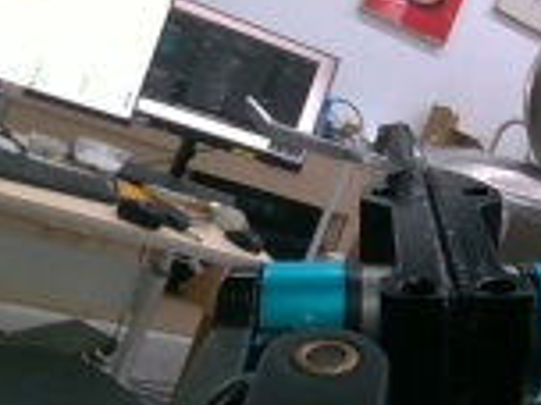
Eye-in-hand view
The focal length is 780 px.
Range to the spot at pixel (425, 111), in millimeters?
3412 millimeters.
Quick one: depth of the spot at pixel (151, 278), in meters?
2.071 meters.
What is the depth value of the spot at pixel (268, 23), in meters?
3.096 meters.
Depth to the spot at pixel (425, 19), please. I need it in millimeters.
3338 millimeters.
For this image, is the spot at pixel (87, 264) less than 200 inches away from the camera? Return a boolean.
True
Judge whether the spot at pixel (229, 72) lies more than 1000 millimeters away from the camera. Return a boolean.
True
